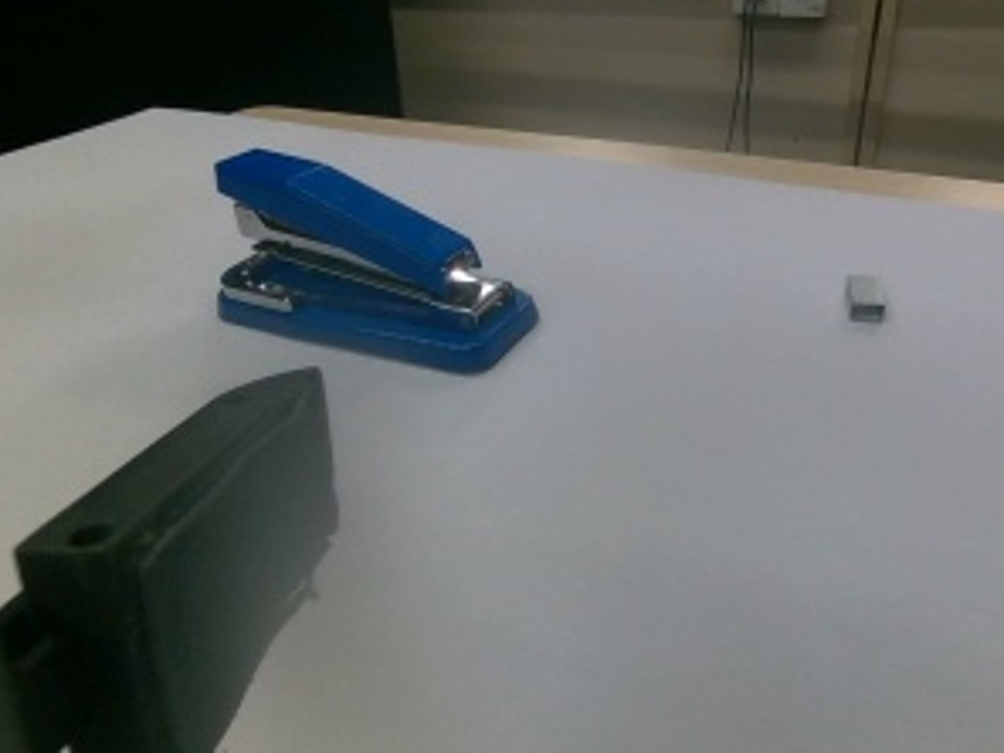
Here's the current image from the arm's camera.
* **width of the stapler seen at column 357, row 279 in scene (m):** 0.060
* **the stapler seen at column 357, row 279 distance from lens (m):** 0.284
